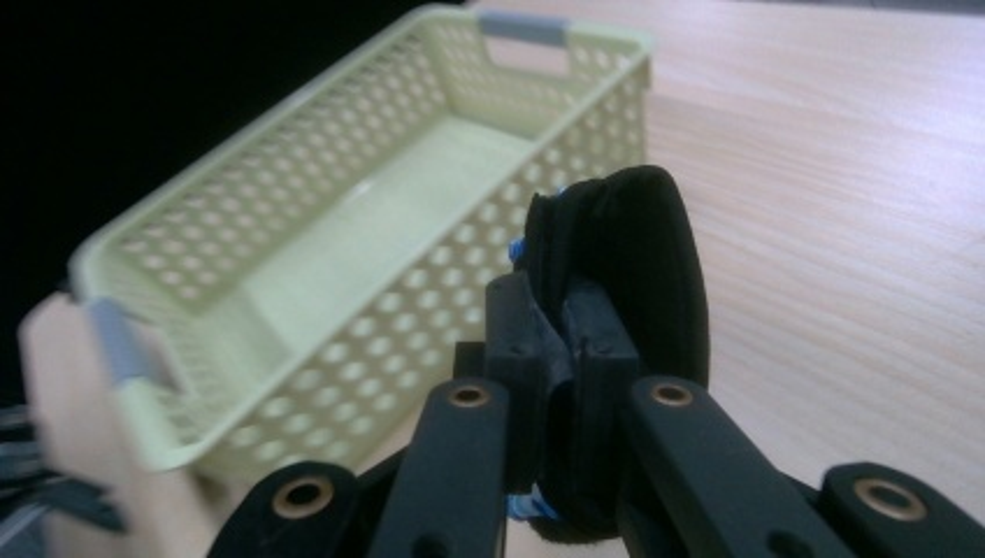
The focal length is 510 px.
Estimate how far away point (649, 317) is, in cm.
10.0
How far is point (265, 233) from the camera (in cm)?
36.9
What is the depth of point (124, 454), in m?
0.301
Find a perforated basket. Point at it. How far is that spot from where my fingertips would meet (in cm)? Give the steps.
Where the fingertips would meet: at (531, 308), depth ~ 11.2 cm
Perforated basket: at (277, 287), depth ~ 35.6 cm
Forward = object depth - fingertip depth = 35.6 - 11.2 = 24.4 cm
Right of the fingertips ~ -16.0 cm
Down from the fingertips ~ -0.1 cm
Distance = sqrt(forward**2 + right**2 + down**2) = sqrt(24.4**2 + (-16.0)**2 + (-0.1)**2) = 29.2 cm
